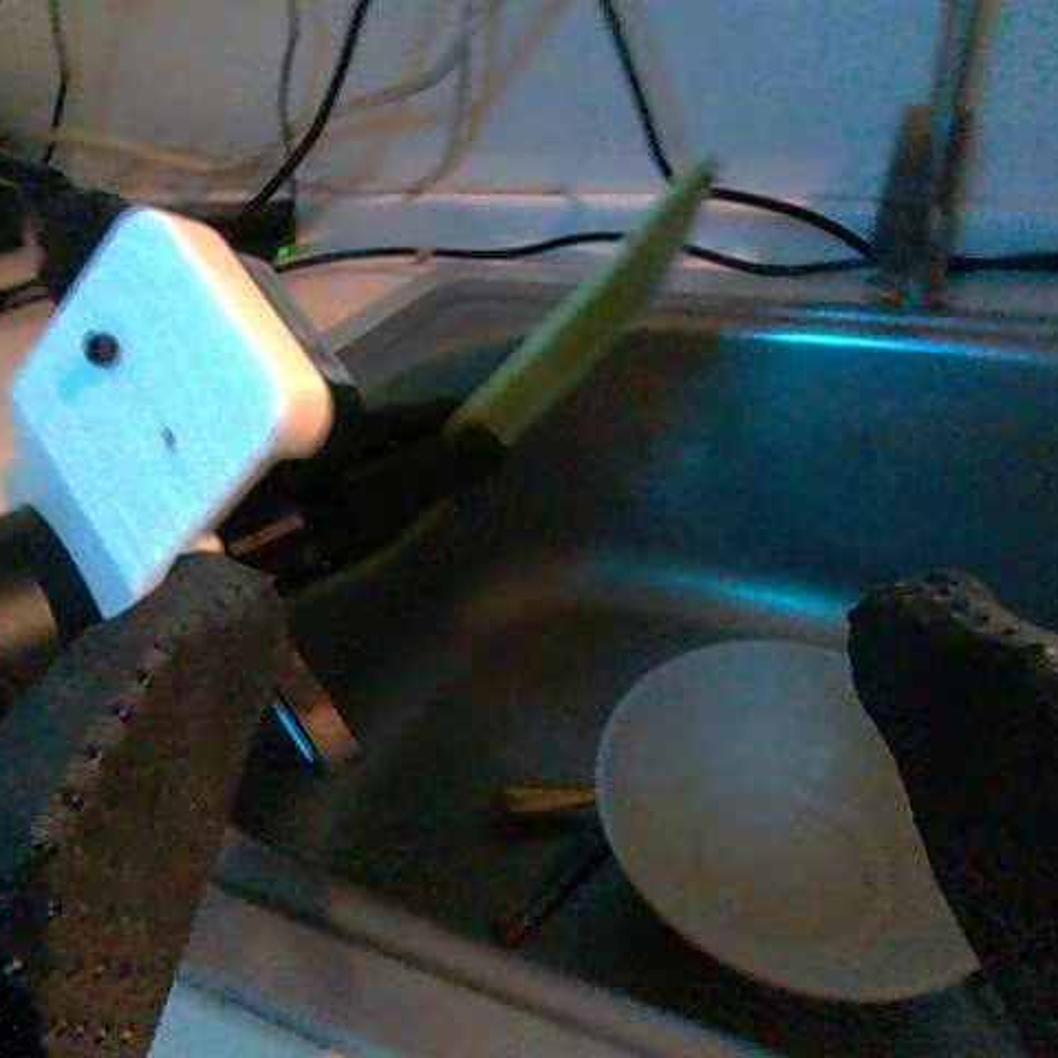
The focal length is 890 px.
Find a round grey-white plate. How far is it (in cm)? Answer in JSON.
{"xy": [772, 827], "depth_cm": 36.9}
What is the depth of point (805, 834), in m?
0.37
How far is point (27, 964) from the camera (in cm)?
5.5
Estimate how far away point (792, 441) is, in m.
0.46
